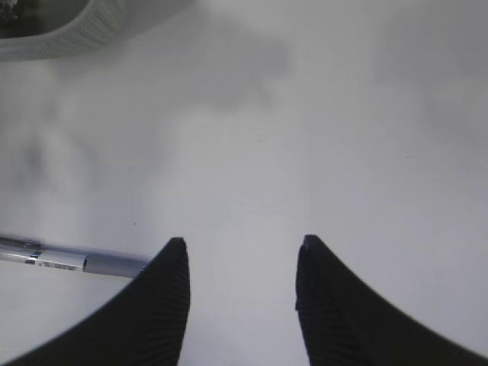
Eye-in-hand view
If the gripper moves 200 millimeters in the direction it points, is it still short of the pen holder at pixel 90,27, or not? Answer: No.
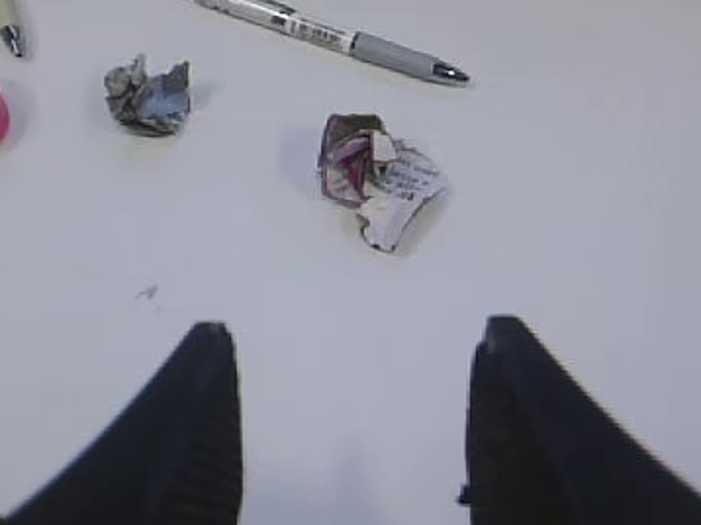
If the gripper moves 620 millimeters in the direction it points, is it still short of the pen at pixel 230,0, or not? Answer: No.
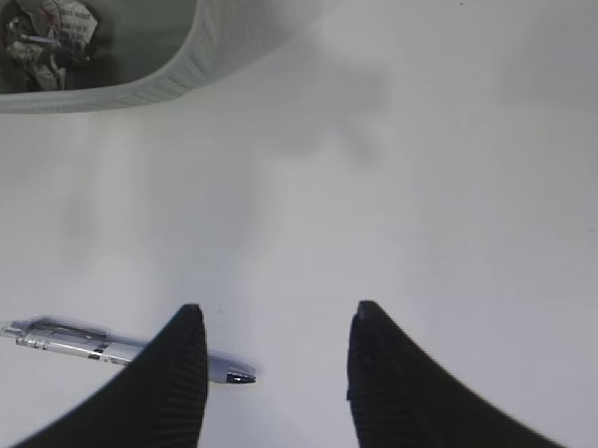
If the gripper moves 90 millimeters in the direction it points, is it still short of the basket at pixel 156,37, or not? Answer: Yes.
